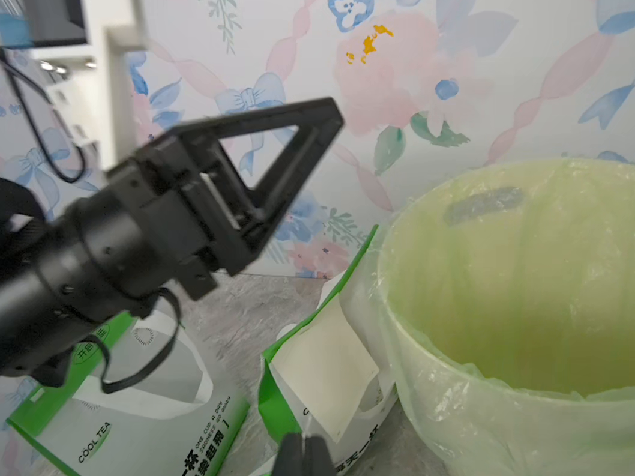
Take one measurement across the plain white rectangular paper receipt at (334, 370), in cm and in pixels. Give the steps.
Real span ≈ 9.0 cm
Edge pixels: (300, 399), (364, 345)
Span in the image = √((364 - 300)² + (399 - 345)²) = 84 px
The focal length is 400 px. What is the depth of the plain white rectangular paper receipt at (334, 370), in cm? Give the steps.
Depth = focal length · real span / span in the image = 400 · 9.0 / 84 = 42.9 cm
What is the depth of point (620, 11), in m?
0.442
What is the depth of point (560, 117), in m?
0.526
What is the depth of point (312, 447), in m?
0.086
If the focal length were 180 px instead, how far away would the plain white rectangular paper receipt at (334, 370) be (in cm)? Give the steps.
Depth = focal length · real span / span in the image = 180 · 9.0 / 84 = 19.3 cm
